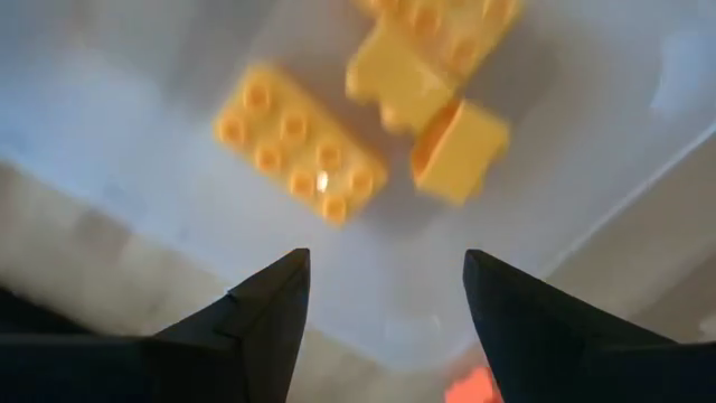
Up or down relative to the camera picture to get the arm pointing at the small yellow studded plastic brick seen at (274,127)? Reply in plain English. The gripper should go up.
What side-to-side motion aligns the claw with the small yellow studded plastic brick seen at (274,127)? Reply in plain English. Should be 4.2 centimeters to the left.
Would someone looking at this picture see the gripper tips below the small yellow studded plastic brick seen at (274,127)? Yes.
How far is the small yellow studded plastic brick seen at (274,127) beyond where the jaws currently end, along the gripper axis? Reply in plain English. Around 3.8 centimeters to go.
